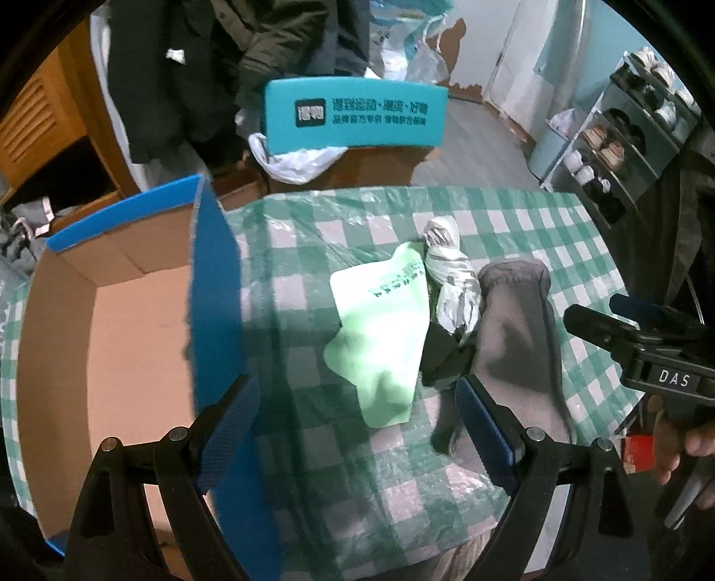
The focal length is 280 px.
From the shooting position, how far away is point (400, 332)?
23.6cm

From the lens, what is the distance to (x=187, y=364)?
0.219 metres

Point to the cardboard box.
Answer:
[111,335]

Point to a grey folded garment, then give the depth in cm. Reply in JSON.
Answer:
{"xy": [513, 330], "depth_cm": 20.8}

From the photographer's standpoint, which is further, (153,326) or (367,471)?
(153,326)

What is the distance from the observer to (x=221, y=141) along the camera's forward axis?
631 mm

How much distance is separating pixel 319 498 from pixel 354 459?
46 mm

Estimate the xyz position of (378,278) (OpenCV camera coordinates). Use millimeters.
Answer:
(23, -24, 281)

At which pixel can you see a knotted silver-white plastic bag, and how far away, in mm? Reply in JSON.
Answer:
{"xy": [452, 277], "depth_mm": 248}

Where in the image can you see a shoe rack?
(626, 133)

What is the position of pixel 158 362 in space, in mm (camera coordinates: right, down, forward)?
(-196, 61, 216)

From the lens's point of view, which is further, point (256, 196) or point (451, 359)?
point (256, 196)

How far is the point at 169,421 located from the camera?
19.5cm

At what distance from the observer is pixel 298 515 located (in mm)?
170

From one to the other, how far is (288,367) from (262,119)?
1.399 feet

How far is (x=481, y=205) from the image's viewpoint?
33.8cm

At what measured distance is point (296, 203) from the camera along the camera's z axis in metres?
0.291

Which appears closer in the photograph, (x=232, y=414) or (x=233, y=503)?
(x=232, y=414)

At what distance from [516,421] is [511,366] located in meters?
0.142

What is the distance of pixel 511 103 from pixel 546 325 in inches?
70.04

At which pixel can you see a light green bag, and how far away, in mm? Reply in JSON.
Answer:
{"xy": [380, 335], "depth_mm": 238}

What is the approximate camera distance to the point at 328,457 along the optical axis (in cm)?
19.7
